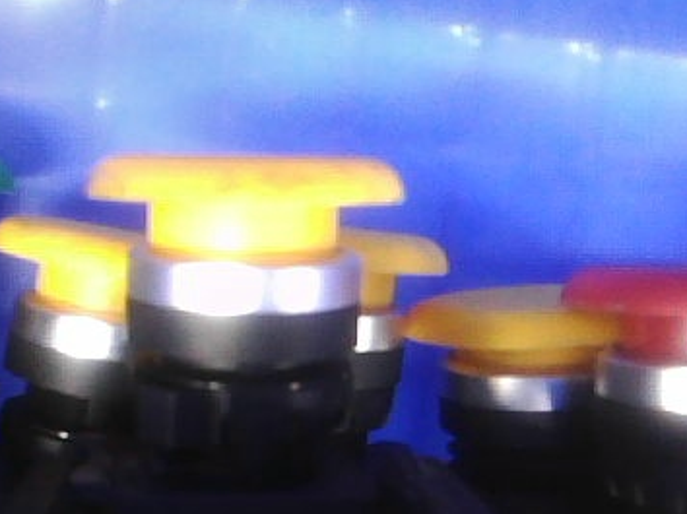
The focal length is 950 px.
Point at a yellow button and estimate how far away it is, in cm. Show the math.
Position in the image: (216, 206)
Opposite edges: (244, 258), (247, 155)
Size in pixels = sqrt((247 - 244)^2 + (258 - 155)^2) = 103 px
Real size: about 1.2 cm
Distance from the camera = focal length * real size / size in pixels = 950 * 1.2 / 103 = 11.1 cm
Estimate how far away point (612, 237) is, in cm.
17.3
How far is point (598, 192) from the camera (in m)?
0.172
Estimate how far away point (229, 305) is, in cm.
10.9
